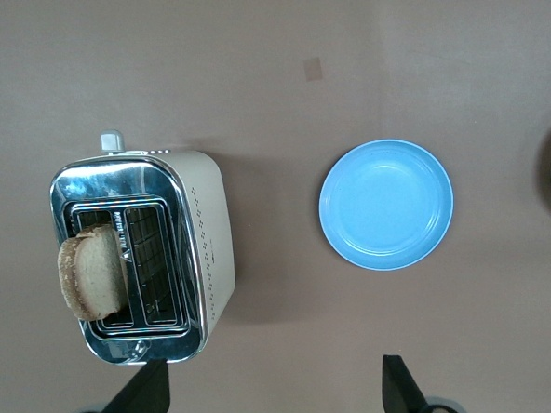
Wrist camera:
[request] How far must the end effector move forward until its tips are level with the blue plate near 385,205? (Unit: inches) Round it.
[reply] Around 16 inches to go.
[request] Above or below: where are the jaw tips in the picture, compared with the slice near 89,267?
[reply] In the picture, the jaw tips are below the slice near 89,267.
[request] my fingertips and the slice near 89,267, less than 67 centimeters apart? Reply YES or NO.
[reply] YES.
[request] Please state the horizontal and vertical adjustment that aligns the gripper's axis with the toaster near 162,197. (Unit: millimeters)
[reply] The gripper should go 136 millimeters left and 74 millimeters up.
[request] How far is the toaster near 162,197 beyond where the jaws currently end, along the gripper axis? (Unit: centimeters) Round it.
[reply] It's 22 centimeters.
